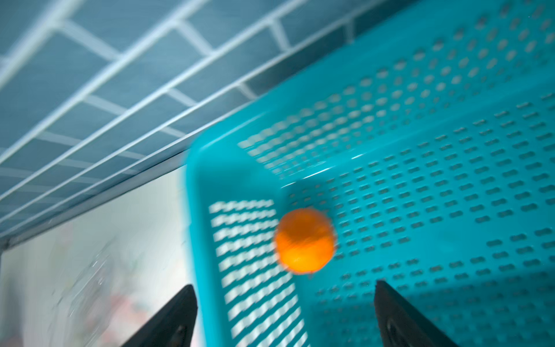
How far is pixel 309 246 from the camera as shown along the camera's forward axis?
162 millimetres

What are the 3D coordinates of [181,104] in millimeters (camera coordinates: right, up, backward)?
(-120, 85, -239)

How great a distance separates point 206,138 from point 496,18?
0.204 m

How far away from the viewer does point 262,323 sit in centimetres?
16.4

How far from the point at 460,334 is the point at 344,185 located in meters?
0.147

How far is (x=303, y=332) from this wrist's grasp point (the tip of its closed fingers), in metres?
0.139

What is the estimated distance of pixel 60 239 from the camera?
1.381 ft

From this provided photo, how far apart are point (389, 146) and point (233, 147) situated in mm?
155

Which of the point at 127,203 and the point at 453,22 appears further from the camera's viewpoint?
the point at 127,203

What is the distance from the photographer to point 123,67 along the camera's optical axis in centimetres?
17.8

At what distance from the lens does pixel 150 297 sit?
0.302 meters

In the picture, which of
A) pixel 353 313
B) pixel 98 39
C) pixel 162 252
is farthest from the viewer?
pixel 162 252

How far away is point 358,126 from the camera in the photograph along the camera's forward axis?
0.179 m

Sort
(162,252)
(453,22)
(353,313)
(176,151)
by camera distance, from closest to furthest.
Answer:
1. (453,22)
2. (353,313)
3. (162,252)
4. (176,151)

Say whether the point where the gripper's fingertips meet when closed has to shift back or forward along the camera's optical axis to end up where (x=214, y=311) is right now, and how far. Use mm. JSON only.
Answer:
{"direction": "forward", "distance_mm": 39}

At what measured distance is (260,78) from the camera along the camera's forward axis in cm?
22.0

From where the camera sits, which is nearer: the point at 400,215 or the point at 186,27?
the point at 186,27

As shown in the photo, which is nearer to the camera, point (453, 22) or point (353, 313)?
point (453, 22)

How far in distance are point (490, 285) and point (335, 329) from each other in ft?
0.444

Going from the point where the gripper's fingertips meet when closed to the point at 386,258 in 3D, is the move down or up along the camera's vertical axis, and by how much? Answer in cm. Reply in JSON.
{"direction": "down", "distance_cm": 2.0}

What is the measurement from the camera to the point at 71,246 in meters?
0.403

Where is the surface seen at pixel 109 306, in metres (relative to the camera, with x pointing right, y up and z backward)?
(-0.293, -0.204, -0.335)

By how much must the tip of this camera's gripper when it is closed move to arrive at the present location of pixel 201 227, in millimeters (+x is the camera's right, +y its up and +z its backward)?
(-60, 16, -54)

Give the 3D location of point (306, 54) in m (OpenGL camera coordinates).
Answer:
(0.028, 0.121, -0.202)

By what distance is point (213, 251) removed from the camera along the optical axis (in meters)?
0.149

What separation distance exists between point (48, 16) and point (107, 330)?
414 millimetres

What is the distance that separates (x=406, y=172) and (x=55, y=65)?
32.1cm
